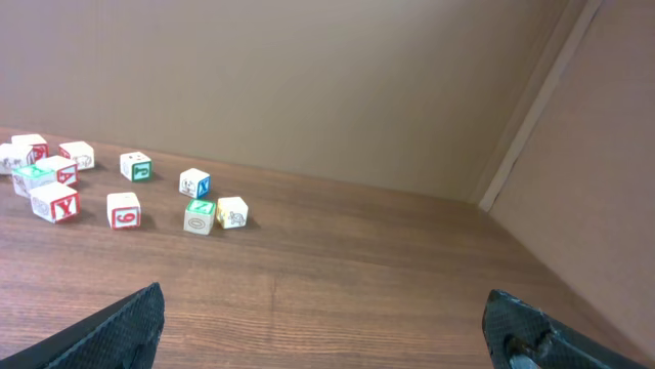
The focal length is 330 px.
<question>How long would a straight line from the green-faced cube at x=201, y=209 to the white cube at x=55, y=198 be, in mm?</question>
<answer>about 149 millimeters</answer>
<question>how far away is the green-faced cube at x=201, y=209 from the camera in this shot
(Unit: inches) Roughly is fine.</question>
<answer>about 16 inches</answer>
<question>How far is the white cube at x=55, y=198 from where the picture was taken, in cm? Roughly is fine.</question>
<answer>about 35 centimeters</answer>
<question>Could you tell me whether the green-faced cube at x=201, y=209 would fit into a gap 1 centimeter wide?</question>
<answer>no</answer>
